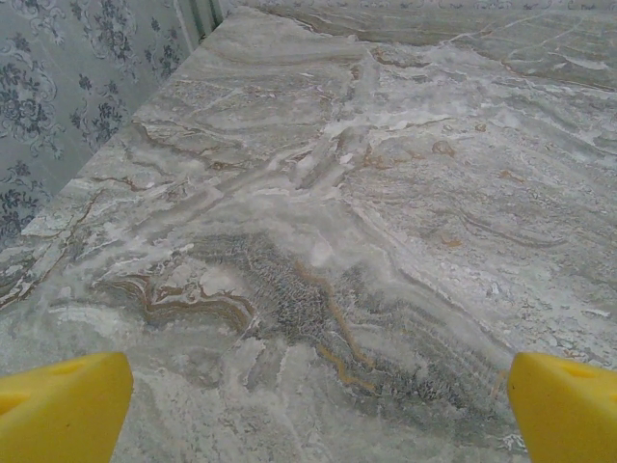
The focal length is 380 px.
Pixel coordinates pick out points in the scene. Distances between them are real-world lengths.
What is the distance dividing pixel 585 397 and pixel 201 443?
12.8 centimetres

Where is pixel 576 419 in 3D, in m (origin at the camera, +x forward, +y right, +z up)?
(0.070, 0.049, -0.035)

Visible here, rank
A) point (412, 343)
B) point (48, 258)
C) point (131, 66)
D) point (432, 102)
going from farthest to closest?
point (131, 66), point (432, 102), point (48, 258), point (412, 343)

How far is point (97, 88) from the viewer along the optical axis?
1.078 ft

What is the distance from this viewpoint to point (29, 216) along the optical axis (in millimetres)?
290

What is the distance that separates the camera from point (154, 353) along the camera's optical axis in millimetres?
166

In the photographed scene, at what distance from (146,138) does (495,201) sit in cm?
23.7

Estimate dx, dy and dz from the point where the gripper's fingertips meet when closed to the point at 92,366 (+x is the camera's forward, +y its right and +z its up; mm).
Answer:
(-12, -49, 6)

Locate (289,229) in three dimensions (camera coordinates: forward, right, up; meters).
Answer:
(0.206, -0.013, 0.002)

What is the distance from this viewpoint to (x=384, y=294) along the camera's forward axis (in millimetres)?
175

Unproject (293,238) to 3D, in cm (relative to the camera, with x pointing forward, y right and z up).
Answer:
(20.1, -1.0, -0.4)

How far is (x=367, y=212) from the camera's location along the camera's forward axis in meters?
0.21

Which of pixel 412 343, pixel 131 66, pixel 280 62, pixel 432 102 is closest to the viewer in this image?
pixel 412 343

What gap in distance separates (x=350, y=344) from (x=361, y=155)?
125mm

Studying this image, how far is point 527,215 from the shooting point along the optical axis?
0.646 ft

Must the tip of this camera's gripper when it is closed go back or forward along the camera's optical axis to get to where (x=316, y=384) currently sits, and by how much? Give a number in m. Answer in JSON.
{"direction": "forward", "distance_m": 0.059}

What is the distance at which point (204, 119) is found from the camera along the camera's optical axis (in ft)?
0.93

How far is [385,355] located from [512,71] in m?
0.25

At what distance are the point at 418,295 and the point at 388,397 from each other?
4.8 centimetres

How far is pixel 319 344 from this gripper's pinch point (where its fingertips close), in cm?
7.1

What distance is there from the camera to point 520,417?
0.09m

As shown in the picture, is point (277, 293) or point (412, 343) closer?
point (412, 343)

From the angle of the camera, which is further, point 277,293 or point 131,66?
point 131,66

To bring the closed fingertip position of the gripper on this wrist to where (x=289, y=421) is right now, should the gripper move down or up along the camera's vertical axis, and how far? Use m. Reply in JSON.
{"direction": "down", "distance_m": 0.037}

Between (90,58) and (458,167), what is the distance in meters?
0.31

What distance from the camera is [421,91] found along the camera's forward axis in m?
0.28

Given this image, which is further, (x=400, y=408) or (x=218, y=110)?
(x=218, y=110)
